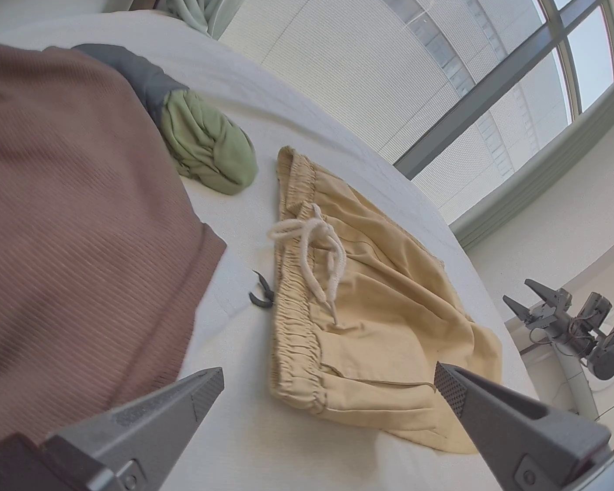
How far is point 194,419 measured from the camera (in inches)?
2.45

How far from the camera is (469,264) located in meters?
0.978

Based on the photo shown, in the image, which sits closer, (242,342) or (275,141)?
(242,342)

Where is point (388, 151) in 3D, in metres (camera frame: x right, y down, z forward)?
(0.528, -0.622, 1.365)

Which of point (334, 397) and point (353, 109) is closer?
point (334, 397)

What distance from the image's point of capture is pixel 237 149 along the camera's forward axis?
209 millimetres

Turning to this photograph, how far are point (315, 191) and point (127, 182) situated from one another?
18.1cm

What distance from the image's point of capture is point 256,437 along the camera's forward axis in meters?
0.099

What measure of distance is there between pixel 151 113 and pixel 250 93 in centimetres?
34.7

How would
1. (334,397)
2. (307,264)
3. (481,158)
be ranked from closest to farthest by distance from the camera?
(334,397), (307,264), (481,158)

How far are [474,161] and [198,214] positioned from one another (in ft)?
5.919

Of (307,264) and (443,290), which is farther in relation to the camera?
(443,290)

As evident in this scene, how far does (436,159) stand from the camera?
1.306 meters

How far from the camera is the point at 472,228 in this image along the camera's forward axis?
159.5 cm

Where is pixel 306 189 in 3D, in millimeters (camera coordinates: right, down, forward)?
(-1, -63, 249)

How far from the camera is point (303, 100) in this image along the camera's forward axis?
2.670 ft

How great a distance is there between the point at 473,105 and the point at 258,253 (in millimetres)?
1595

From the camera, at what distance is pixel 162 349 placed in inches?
3.44

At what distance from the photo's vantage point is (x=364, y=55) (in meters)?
0.924

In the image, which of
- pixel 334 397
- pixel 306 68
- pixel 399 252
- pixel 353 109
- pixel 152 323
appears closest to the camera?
pixel 152 323

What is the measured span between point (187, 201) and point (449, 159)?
5.422 feet

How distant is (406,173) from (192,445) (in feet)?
5.131

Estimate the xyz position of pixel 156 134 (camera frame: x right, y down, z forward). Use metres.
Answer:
(-0.116, -0.085, 0.147)
